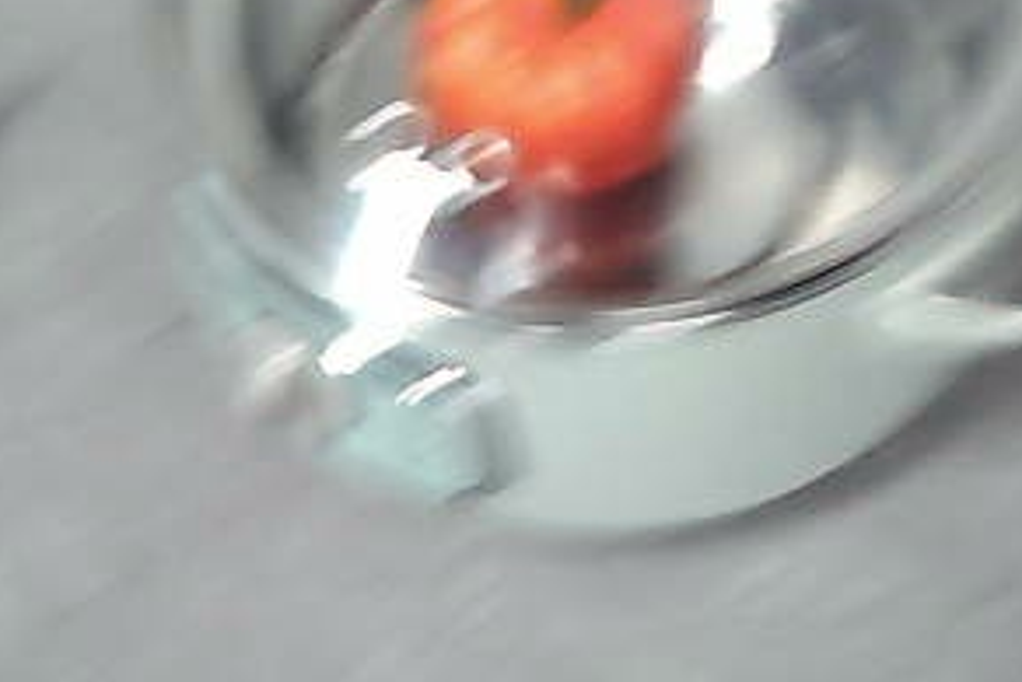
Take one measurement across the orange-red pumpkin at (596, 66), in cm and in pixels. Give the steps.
Real size ≈ 8.4 cm
Endpoints: (411, 66), (698, 66)
Size in pixels = 698 - 411 = 287 px
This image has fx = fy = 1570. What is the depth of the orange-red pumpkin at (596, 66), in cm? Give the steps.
Distance from the camera = focal length · real size / size in pixels = 1570 · 8.4 / 287 = 46.0 cm
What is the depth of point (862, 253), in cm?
36.5
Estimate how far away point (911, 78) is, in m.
0.472
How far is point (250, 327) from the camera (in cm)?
43.7
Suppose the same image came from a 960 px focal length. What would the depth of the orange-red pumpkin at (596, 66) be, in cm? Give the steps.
Distance from the camera = focal length · real size / size in pixels = 960 · 8.4 / 287 = 28.1 cm
